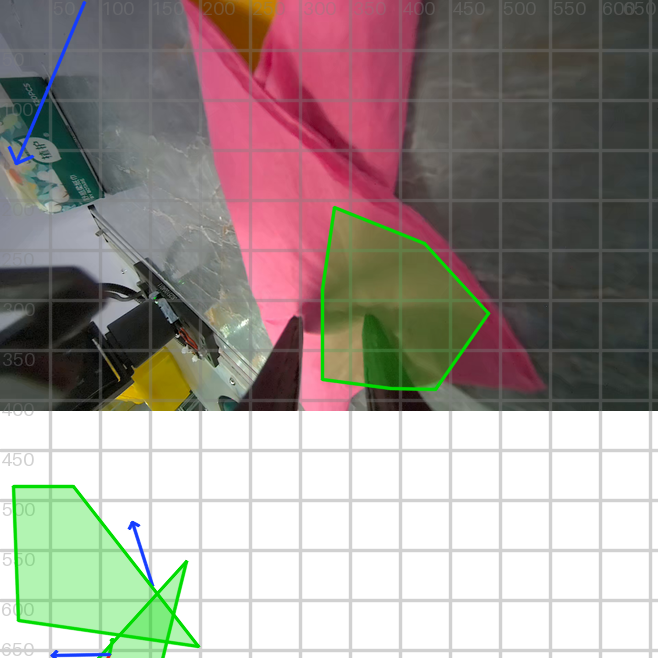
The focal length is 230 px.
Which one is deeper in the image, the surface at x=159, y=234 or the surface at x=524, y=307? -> Farther: the surface at x=159, y=234
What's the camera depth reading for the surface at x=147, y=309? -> That's 0.302 metres.
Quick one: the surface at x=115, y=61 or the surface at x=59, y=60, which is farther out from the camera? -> The surface at x=59, y=60, I'd say.
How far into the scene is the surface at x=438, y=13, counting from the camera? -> 0.046 metres or so.
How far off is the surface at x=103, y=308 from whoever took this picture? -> It's 0.068 metres away.
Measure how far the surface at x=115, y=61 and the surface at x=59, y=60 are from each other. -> approx 0.133 metres
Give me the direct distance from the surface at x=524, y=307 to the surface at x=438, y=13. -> 0.068 metres
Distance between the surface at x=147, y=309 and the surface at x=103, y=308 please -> About 0.311 metres, straight-line.
